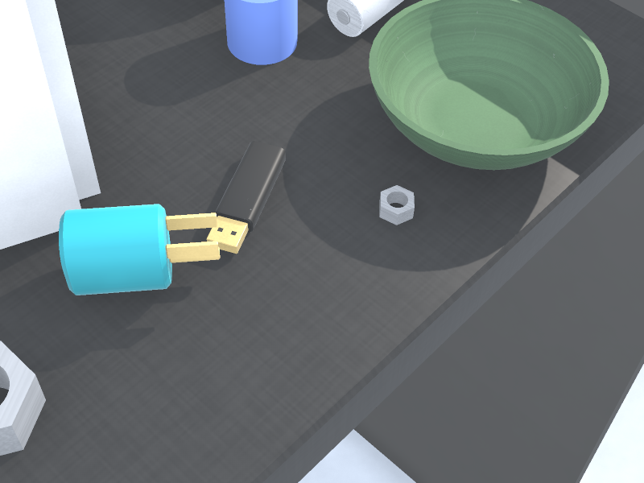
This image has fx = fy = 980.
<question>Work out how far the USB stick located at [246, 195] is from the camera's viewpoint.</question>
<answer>That's 374 mm.</answer>
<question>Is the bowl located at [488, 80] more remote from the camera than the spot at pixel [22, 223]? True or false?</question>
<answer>true</answer>
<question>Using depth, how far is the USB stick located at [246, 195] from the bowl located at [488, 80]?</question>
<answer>123 mm</answer>
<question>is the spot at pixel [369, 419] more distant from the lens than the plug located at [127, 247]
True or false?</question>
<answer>true</answer>
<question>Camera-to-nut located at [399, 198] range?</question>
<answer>Somewhere near 382 mm.</answer>
